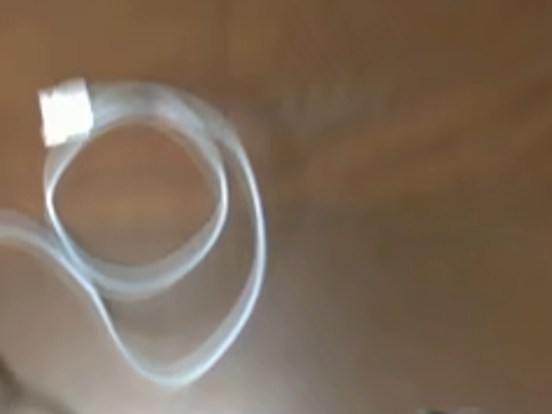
**How far into the scene is the spot at pixel (520, 175), counting from the camera, in millimetres?**
377 millimeters

**The spot at pixel (136, 257) closer than 200 millimeters to the lens?**
no

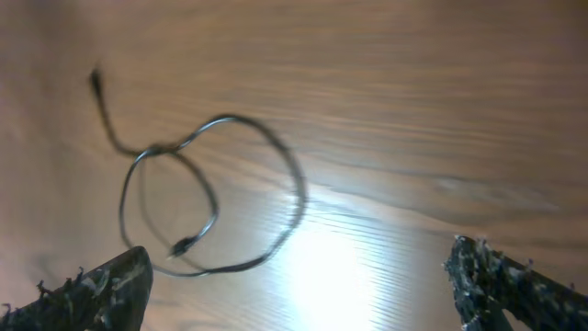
**How far into the scene is the spot at pixel (487, 125), counting from the camera, in millimetres?**
222 millimeters

**The spot at pixel (273, 39) closer than 190 millimeters to the lens?**
no

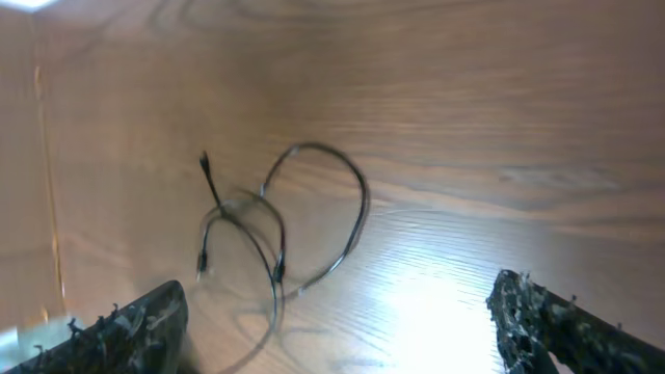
**How far into the scene is the spot at pixel (459, 261), counting from the camera, in millimetres?**
335 millimeters

**The spot at pixel (466, 182) closer than 500 millimeters to the lens?**
yes

